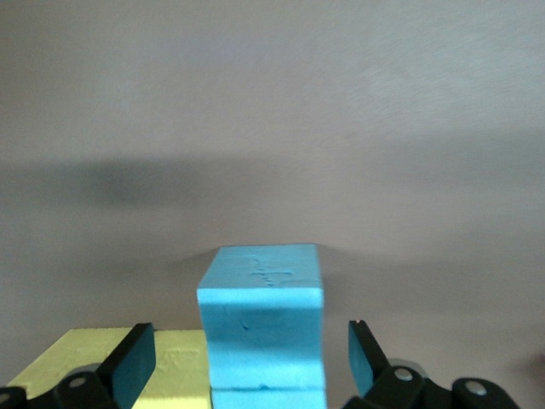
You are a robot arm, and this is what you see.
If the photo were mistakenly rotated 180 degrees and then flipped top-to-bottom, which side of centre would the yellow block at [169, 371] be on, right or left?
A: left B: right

B

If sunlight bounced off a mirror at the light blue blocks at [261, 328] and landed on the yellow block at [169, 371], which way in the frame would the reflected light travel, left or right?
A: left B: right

A

